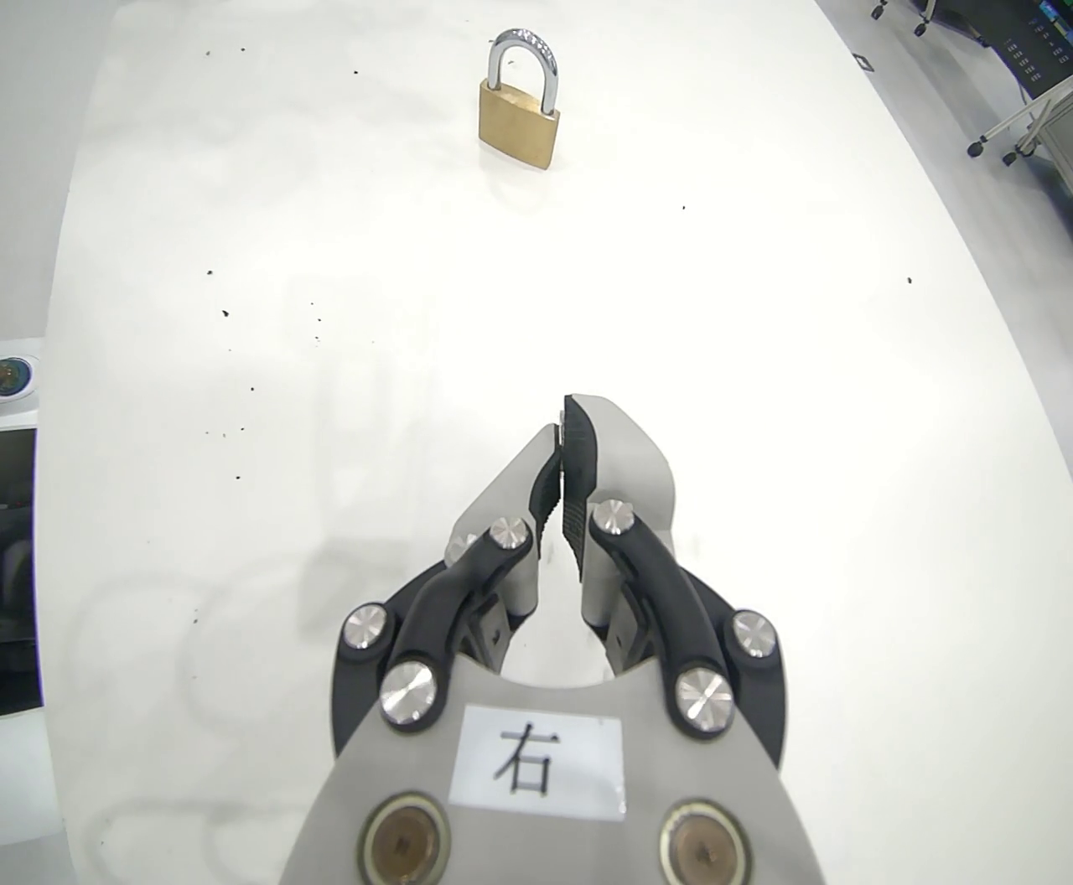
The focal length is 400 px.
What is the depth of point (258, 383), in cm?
17.4
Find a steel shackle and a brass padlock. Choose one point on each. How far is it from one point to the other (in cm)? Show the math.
Steel shackle: pixel (523, 38), depth: about 17.9 cm
Brass padlock: pixel (520, 124), depth: about 21.7 cm
Gap in the image plane: about 1.5 cm
Depth gap = 21.7 - 17.9 = 3.8 cm
Total distance = sqrt(gap in the image plane^2 + depth gap^2) = sqrt(1.5^2 + 3.8^2) = 4.1 cm
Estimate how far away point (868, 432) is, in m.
0.226
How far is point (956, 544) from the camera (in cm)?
21.7
